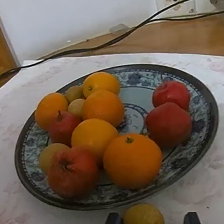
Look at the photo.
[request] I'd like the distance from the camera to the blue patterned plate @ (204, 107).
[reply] 17.0 cm.
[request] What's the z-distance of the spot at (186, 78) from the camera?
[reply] 20.5 cm.
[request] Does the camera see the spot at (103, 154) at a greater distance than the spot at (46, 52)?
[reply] No.
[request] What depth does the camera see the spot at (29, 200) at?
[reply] 15.9 cm.
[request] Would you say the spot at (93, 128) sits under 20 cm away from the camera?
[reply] Yes.
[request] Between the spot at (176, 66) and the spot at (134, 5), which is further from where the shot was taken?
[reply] The spot at (134, 5).
